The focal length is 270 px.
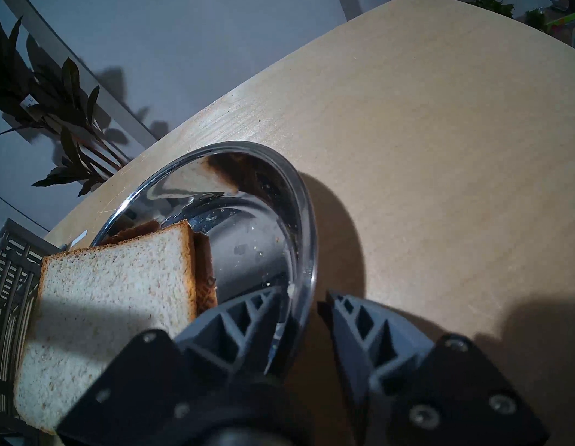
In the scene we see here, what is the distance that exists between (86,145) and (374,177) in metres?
1.588

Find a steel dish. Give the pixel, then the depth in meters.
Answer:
[305, 234], 0.104 meters

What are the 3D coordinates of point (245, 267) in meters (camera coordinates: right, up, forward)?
(-0.023, -0.025, 0.148)

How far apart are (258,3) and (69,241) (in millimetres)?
1284

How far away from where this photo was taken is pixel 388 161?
155mm

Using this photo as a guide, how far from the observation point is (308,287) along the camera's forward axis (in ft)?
0.310

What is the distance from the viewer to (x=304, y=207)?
11.0cm

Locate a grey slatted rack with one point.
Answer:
(0,286)

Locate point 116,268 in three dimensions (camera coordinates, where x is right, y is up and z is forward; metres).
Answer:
(-0.115, -0.031, 0.173)

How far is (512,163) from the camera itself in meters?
0.116

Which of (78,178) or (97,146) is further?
(97,146)

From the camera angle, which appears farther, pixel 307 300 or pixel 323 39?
pixel 323 39

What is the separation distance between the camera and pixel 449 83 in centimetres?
16.4

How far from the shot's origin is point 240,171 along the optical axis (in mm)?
158

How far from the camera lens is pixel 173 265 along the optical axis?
169 mm

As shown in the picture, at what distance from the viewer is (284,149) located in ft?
0.686

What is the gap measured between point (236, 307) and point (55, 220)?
252.8 centimetres

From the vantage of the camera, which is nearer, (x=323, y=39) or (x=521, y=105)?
(x=521, y=105)

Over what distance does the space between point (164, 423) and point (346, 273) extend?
0.098 meters
